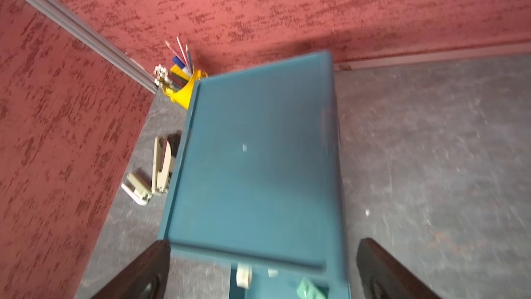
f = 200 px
- If I want the fingers aimed exactly at the green plug, how do I shift them without going forward (cm)?
- 7.0 centimeters right, 22.6 centimeters down
- Report the depth value at the green plug. Give it in cm.
- About 28.5 centimeters
